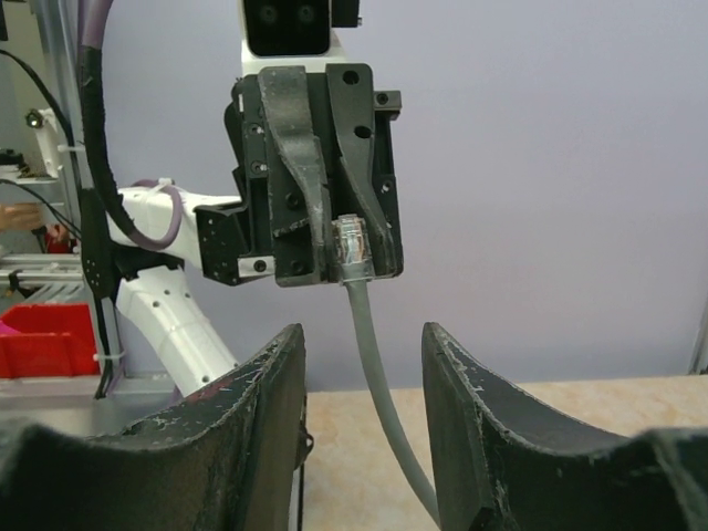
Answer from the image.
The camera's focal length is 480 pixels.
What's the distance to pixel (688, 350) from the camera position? 84.2 cm
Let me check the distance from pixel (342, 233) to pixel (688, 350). 94.0 cm
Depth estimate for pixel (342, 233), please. 15.4 cm
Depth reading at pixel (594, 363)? 83.8 cm
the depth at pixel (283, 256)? 20.4 cm
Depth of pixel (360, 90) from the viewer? 21.6 cm
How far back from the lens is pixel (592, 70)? 66.9 cm
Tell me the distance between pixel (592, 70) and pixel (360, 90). 60.1 cm
